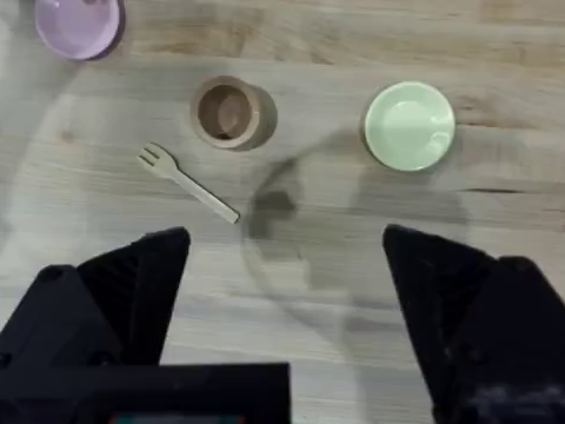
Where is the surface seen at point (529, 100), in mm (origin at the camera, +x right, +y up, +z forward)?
(225, 102, 390)

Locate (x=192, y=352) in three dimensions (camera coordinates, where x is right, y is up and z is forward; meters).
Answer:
(-0.090, -0.140, 0.432)

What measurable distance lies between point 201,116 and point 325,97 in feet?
0.390

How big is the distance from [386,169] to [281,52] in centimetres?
14.6

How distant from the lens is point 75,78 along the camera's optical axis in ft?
1.347

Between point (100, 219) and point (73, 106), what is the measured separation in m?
0.112

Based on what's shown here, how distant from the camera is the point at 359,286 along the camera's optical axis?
0.416 meters

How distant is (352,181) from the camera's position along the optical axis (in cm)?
40.6

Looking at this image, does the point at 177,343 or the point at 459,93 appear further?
the point at 177,343

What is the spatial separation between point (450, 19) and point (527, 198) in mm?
179

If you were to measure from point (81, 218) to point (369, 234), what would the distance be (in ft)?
0.920

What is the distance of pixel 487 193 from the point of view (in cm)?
40.0

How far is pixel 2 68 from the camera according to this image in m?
0.413

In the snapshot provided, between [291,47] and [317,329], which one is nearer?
[291,47]

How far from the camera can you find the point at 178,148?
412 mm

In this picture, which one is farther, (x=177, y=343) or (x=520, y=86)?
(x=177, y=343)

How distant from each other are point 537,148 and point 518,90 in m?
0.057

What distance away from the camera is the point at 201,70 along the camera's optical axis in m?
0.403

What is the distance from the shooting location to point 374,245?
41.0cm

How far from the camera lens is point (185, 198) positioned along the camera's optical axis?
0.416 meters

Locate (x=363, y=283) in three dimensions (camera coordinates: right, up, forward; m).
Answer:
(0.077, -0.068, 0.415)
